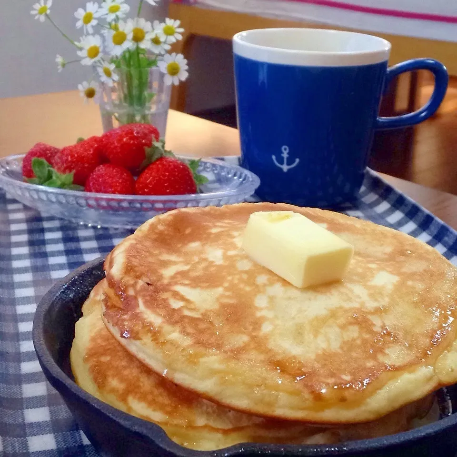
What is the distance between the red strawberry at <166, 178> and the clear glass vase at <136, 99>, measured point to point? My estimate is 10.4 cm.
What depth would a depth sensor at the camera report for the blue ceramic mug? About 45.6 cm from the camera.
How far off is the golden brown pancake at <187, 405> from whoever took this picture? Roughly 29.8 cm.
